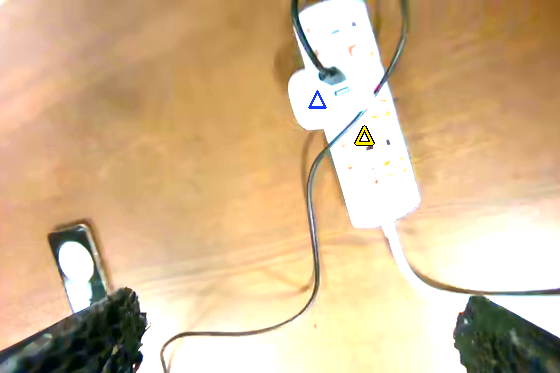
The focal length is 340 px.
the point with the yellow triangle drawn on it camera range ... 30.7 centimeters
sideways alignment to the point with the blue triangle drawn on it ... Right 1.0 centimeters
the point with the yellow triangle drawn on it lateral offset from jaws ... Right 5.4 centimeters
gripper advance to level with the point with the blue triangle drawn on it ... 21.6 centimeters
